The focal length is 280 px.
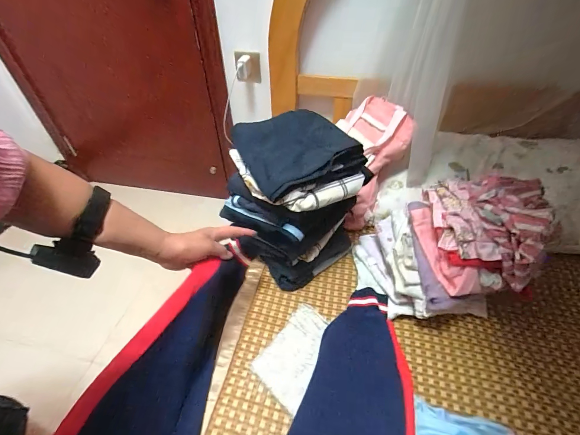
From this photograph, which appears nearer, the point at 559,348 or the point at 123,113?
the point at 559,348

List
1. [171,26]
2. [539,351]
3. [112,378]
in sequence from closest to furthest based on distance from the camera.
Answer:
[112,378] → [539,351] → [171,26]

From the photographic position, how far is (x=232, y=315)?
594 mm

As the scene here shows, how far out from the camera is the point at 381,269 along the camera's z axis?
62.9 centimetres

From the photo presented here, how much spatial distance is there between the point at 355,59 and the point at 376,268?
1091 mm

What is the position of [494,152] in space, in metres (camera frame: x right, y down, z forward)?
(0.545, -0.174, 0.758)

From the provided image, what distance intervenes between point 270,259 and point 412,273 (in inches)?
11.43

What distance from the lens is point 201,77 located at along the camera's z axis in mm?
1020

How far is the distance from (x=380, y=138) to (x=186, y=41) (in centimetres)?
74.8

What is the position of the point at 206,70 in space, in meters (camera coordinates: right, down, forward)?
(-0.303, -0.533, 1.005)

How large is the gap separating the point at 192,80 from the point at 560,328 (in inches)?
49.11

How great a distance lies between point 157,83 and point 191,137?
0.777 feet

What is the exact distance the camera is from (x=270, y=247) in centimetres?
59.4

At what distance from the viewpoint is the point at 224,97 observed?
41.42 inches

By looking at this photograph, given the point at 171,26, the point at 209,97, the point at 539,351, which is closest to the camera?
the point at 539,351

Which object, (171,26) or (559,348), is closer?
(559,348)

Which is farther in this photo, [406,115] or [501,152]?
[501,152]

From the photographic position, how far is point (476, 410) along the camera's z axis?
19.04 inches

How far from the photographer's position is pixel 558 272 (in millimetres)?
652

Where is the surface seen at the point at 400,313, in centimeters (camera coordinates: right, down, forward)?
(21.6, 18.6, 56.9)

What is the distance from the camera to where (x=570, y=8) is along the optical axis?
1.981 ft

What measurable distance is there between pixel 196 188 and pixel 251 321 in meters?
0.96

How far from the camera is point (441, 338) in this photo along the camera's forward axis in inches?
22.20
